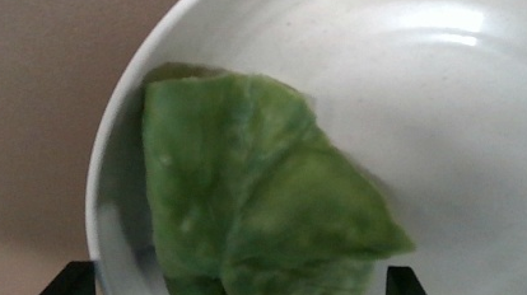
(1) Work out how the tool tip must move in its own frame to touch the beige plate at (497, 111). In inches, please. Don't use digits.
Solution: Three inches right, then two inches up, then zero inches back.
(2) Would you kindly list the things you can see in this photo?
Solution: I can see a green, leafy-looking item on a pale round dish, a brownish surface beneath it, and dark gripper tips at the bottom edge.
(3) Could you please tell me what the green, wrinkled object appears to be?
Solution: It appears to be a piece of lettuce or a similar leafy item, possibly a toy one.
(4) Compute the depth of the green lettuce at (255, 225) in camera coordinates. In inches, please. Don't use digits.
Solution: Five inches.
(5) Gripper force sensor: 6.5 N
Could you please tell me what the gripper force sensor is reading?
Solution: The gripper force sensor is reading 6.5 N.
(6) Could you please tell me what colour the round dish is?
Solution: The round dish is white or pale grey.
